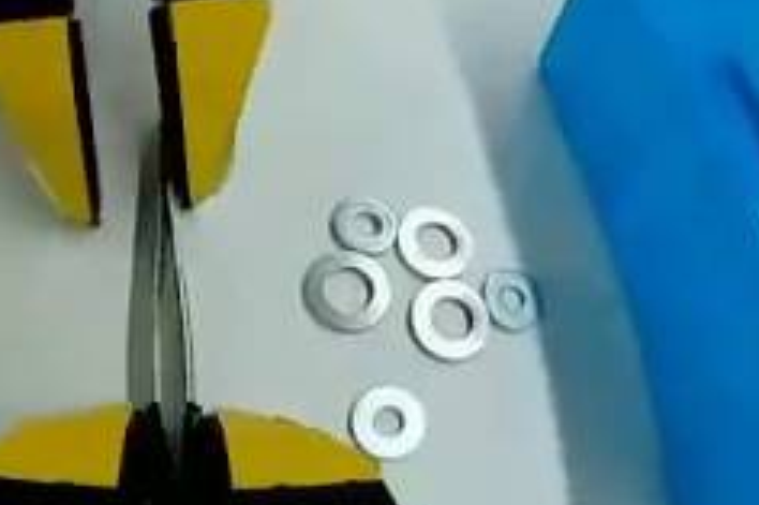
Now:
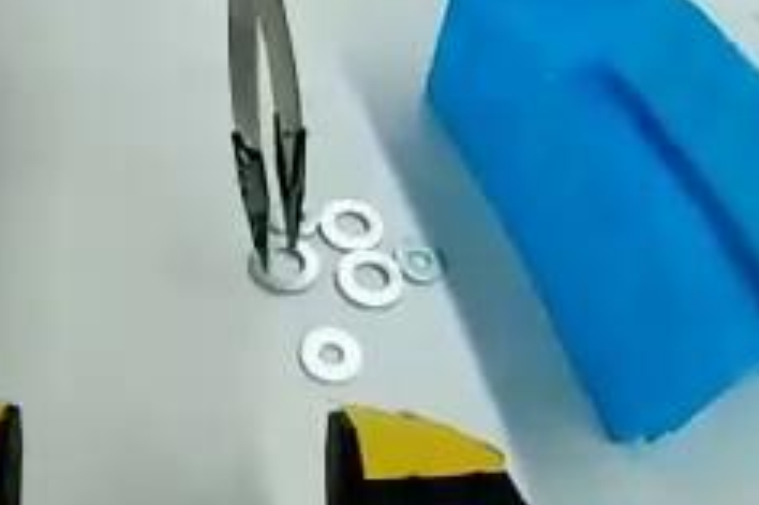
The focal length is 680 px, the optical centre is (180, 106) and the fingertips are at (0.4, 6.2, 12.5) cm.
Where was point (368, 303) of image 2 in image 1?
[443, 355]
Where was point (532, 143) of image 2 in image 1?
[651, 152]
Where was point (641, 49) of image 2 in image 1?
out of view
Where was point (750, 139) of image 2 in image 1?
out of view
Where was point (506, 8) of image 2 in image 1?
out of view
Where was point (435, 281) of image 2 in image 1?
[527, 330]
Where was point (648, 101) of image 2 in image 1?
out of view
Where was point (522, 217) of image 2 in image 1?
[630, 246]
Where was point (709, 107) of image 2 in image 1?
out of view
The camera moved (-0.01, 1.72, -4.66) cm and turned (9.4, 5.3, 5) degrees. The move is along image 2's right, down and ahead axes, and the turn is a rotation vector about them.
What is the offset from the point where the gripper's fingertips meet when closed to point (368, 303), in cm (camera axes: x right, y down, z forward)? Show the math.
In image 1: (443, 355)
Lens distortion: significant, but it mostly cancels in the depth
With the camera's turn undone = (443, 355) rotated by (-9.4, -5.3, -5) degrees = (416, 457)
Disparity in y = 457 − 303 = 154 px
Pixels from centre = 457 − 106 = 351 px
Depth = (focal length × move down − pixels from centre × move ahead) / disparity = (680 × 1.72 − 351 × (-4.66)) / 154 = (1169.6 − (-1635.66)) / 154 = 2805.26 / 154 = 18.2 cm
Right of the camera ≈ 5.3 cm
Down from the camera ≈ 5.6 cm
From the fingertips = (right, down, depth) − fingertips = (5.3, 5.6, 18.2) − (0.4, 6.2, 12.5) = (4.9, -0.6, 5.7) cm
Is that point where the fingertips would close? no
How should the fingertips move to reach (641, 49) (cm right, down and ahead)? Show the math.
In image 1: out of view, so can't triangulate
Depth by eye ≈ 24.3 cm
Right of the camera ≈ 19.8 cm
Down from the camera ≈ -2.4 cm
From the fingertips = (right, down, depth) − fingertips = (19.8, -2.4, 24.3) − (0.4, 6.2, 12.5) = (19.4, -8.6, 11.8) cm
Is that point where the fingertips would close? no
